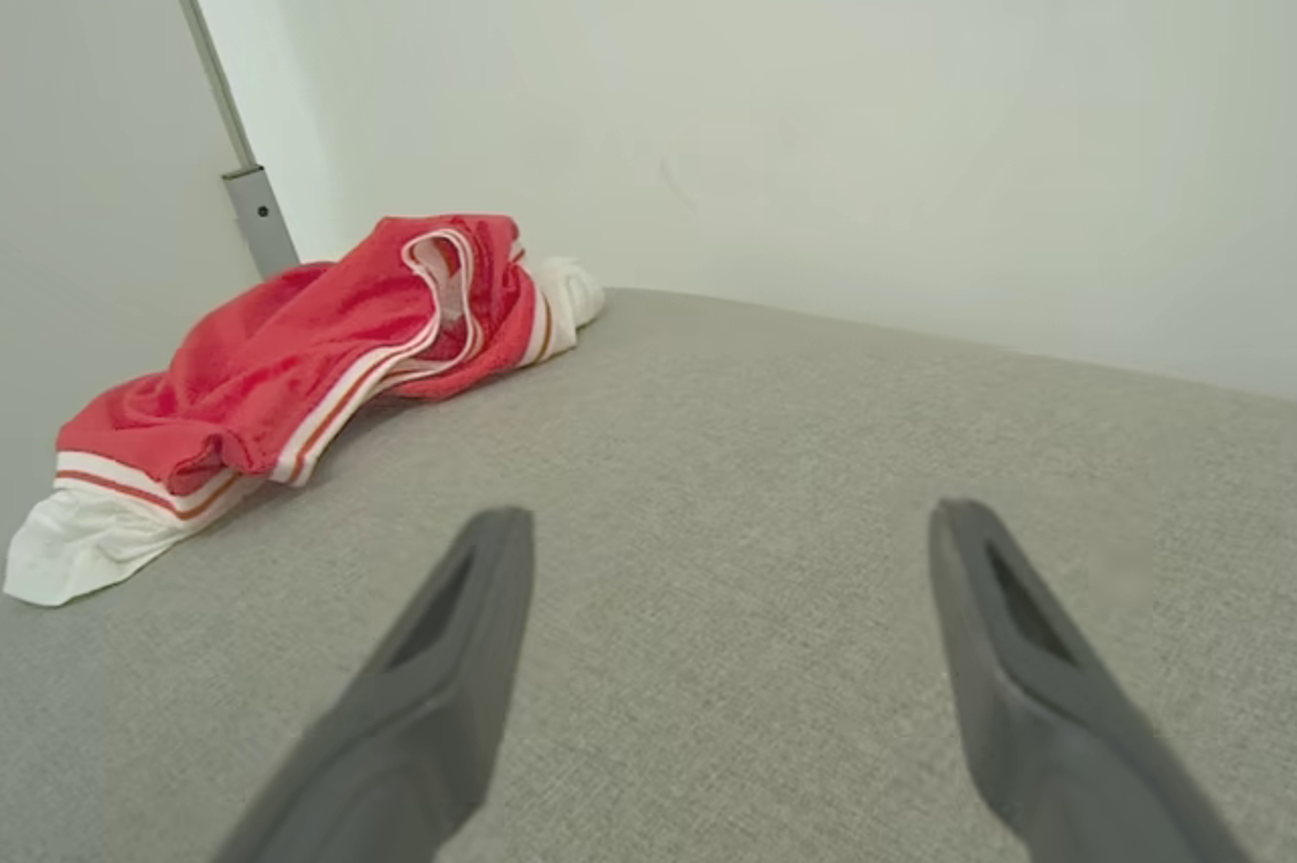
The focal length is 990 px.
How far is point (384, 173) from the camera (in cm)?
100.7
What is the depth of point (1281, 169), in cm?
48.3
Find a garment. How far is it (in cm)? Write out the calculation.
Pixel: (300, 377)
Edges: (27, 518), (530, 256)
Span in the image = √((530 − 27)² + (518 − 256)²) = 567 px
Physical span ≈ 25.3 cm
Distance from the camera = focal length × physical span / span in the image = 990 × 25.3 / 567 = 44.2 cm
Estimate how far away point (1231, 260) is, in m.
0.519
